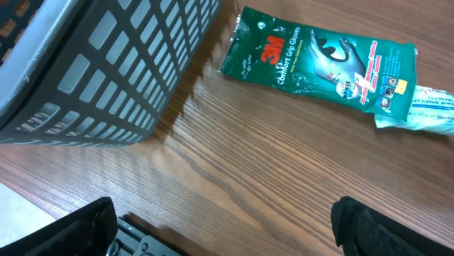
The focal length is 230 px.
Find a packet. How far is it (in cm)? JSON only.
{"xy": [353, 70], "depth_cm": 37.0}
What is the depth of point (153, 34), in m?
0.225
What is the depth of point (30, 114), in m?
0.138
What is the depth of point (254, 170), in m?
0.368
